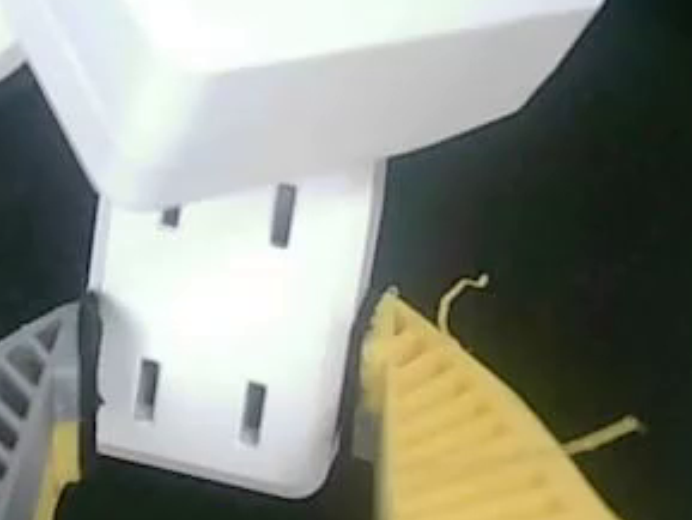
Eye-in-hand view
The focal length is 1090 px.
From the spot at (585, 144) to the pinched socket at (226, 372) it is 67 mm.
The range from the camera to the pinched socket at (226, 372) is 136 mm.
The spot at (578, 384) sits 175 mm from the camera.
